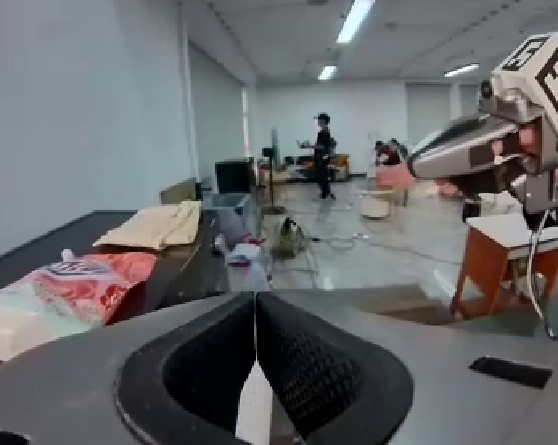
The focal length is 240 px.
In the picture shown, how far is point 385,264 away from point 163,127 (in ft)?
8.176

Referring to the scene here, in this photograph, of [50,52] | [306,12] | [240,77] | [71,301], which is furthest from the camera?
[240,77]

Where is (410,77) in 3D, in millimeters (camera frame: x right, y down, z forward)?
(3131, -3160, 4670)

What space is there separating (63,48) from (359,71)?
548.9 centimetres

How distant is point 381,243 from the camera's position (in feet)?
9.752

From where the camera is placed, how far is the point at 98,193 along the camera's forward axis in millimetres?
1056

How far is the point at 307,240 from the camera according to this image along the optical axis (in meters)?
3.173

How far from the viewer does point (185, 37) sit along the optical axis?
5.913 ft

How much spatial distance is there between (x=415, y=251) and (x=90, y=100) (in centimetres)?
323.2

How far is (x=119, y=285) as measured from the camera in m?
0.329

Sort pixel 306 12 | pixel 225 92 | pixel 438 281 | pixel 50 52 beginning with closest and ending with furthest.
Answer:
pixel 50 52
pixel 438 281
pixel 306 12
pixel 225 92

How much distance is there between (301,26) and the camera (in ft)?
9.206

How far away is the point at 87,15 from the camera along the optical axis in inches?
28.77

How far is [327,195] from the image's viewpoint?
485.0 centimetres

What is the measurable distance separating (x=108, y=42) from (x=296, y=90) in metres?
4.574

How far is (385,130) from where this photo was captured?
16.489 feet

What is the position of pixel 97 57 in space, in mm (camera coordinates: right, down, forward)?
(-956, -844, 879)

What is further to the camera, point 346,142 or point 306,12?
point 346,142

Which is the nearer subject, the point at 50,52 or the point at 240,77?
the point at 50,52

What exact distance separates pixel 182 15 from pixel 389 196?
380.9cm

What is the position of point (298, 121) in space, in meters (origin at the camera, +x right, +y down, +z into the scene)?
(0.460, -2.206, 5.044)

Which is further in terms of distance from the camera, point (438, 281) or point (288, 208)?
point (288, 208)

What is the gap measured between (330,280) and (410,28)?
372.3cm
